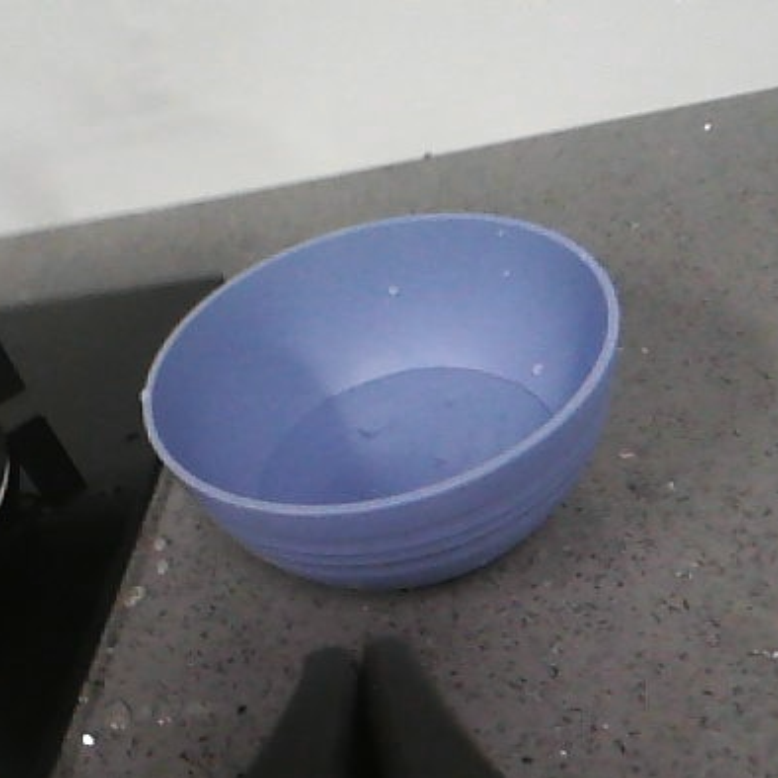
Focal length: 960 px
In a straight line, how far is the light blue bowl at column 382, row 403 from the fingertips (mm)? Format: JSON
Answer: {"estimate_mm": 246}
